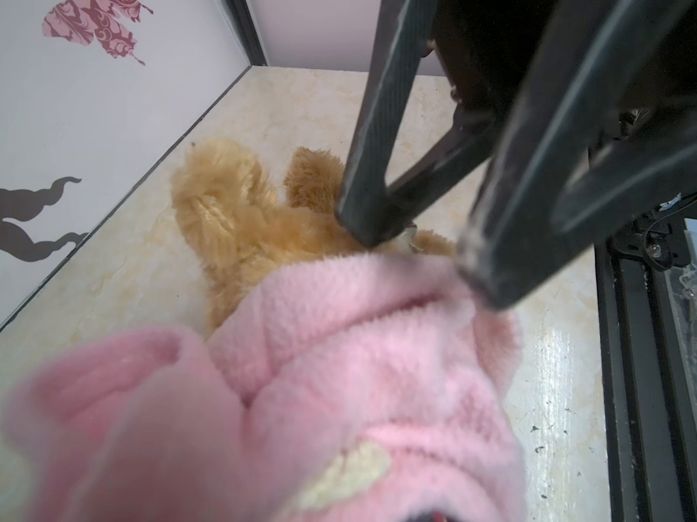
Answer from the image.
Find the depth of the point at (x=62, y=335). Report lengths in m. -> 0.39 m
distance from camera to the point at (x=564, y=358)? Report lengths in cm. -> 29 cm
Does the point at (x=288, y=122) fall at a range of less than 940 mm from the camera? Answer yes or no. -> Yes
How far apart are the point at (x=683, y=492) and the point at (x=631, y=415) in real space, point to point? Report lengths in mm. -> 52 mm
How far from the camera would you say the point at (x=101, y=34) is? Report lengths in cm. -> 48 cm
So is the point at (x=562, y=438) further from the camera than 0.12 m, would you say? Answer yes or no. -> Yes
